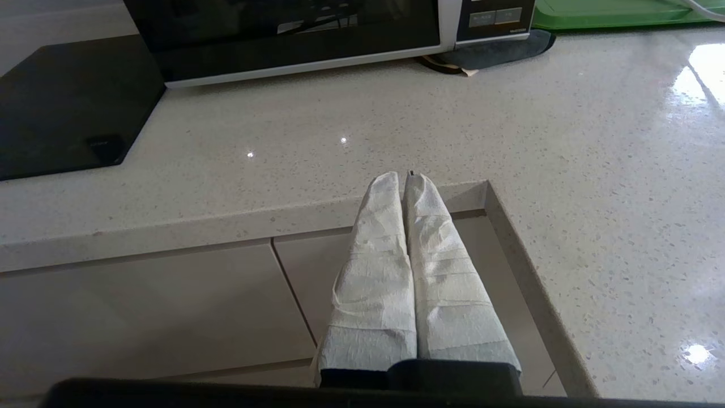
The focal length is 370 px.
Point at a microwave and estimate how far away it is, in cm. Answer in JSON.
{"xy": [217, 40], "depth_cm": 43.9}
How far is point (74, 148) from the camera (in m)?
0.442
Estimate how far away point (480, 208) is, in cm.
34.6
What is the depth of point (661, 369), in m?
0.212
